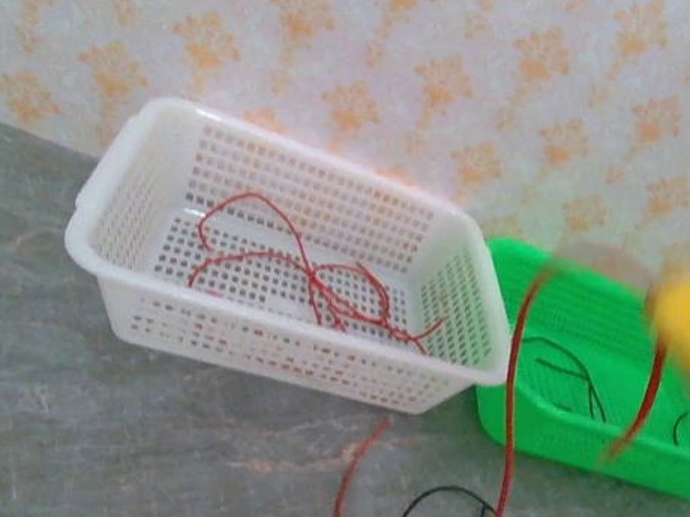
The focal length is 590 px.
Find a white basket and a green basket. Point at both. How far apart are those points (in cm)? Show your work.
White basket: at (179, 158), depth ~ 57.1 cm
Green basket: at (588, 343), depth ~ 76.9 cm
Difference in the image plane ~ 48.8 cm
Depth difference = 76.9 - 57.1 = 19.8 cm
Straight-line distance = sqrt(difference in the image plane**2 + depth difference**2) = sqrt(48.8**2 + 19.8**2) = 52.7 cm
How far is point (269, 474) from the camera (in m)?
0.446
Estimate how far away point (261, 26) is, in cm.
53.1
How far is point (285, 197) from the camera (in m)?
0.620
